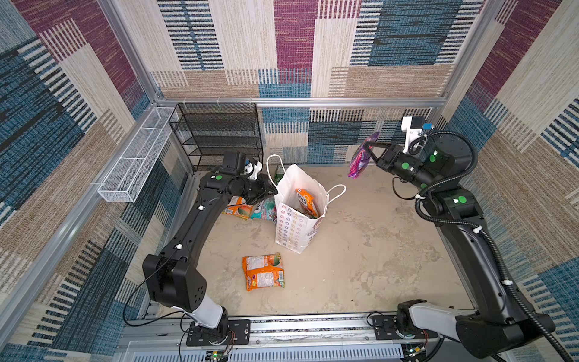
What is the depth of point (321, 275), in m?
0.87
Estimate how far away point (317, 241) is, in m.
0.95
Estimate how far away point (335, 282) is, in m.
0.85
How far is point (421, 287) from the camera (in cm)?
84.9
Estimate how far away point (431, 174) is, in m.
0.51
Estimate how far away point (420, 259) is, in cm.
90.7
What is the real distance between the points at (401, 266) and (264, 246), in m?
0.55
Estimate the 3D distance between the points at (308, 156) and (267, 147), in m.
0.23
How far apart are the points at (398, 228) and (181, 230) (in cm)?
87.3
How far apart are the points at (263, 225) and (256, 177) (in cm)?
34.4
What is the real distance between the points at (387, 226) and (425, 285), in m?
0.26
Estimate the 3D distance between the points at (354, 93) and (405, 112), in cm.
27.7
